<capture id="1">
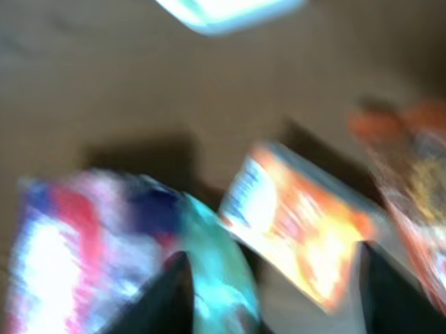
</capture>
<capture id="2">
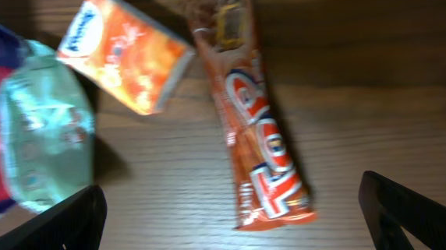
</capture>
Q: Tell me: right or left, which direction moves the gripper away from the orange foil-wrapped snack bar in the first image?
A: left
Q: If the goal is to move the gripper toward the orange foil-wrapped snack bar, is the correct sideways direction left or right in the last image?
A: left
